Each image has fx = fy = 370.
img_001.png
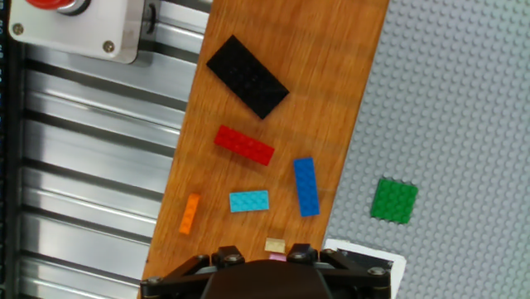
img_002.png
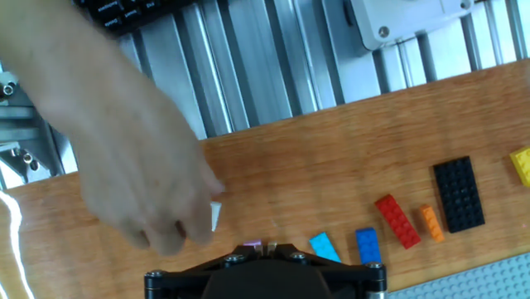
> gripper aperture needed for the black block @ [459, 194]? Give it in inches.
1.2 in
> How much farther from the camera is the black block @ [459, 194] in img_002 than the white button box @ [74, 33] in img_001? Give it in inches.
3.9 in
